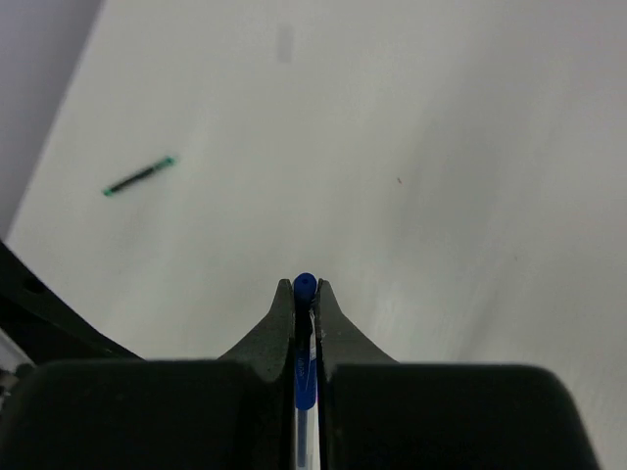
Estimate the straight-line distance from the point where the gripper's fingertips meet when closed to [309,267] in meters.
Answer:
0.210

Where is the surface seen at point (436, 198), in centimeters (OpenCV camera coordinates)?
(10.5, -3.2, 32.2)

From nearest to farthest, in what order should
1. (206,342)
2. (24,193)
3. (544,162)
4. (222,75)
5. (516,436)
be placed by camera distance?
(516,436)
(544,162)
(206,342)
(222,75)
(24,193)

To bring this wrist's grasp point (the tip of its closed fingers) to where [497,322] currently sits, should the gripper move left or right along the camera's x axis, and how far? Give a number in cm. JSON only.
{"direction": "right", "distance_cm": 14.0}

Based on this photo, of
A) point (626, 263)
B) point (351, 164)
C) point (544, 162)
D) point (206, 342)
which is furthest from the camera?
point (206, 342)

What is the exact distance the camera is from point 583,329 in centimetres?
26.1

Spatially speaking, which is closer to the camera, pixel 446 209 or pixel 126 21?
pixel 446 209

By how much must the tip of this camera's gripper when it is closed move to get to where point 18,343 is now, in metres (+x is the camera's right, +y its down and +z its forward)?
(-0.148, 0.034, 0.045)

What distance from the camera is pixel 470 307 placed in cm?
29.4

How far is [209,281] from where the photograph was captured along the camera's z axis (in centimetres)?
40.5

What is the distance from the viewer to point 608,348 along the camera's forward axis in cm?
25.4

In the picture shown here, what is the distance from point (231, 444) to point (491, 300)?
295mm

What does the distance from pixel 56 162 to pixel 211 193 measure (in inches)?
12.40

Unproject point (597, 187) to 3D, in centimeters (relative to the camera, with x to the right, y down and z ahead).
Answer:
(20.7, -3.5, 27.5)

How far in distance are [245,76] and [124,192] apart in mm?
214

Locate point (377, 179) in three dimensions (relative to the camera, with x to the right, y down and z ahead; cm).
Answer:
(6.0, -5.1, 34.8)

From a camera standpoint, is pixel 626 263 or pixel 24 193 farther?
pixel 24 193

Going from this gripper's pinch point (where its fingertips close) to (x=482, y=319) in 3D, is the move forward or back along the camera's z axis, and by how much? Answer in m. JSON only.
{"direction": "forward", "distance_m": 0.140}

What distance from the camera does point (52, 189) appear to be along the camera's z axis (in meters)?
0.562

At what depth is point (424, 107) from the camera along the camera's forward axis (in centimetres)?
34.3

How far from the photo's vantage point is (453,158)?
0.323 metres

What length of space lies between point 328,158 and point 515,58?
18.0cm

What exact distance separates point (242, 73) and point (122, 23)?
0.901 ft

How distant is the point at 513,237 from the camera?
291 millimetres

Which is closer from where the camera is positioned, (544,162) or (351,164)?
(544,162)

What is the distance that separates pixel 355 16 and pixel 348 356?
0.408 meters

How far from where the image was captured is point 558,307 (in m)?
0.270
